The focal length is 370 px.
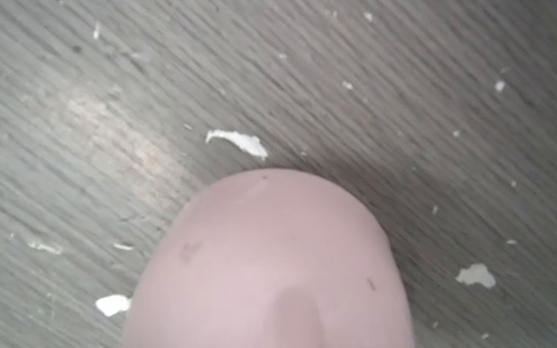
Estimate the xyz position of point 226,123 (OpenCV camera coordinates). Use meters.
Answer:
(-0.013, -0.012, 0.094)

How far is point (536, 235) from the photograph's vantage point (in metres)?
0.096

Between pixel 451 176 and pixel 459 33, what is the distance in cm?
3.3

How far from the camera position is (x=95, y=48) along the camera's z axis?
91 millimetres

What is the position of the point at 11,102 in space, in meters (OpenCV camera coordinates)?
(-0.067, -0.017, 0.097)

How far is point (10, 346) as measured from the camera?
0.120m

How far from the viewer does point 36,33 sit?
0.299 ft

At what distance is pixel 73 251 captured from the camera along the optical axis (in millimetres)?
108

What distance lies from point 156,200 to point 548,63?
104mm

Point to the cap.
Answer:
(269, 329)

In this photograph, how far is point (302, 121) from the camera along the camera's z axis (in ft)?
0.303

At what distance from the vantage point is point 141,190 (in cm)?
10.1

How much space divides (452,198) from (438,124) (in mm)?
19

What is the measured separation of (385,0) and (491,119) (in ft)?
0.125

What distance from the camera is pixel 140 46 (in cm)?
9.0

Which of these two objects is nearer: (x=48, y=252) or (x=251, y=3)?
(x=251, y=3)
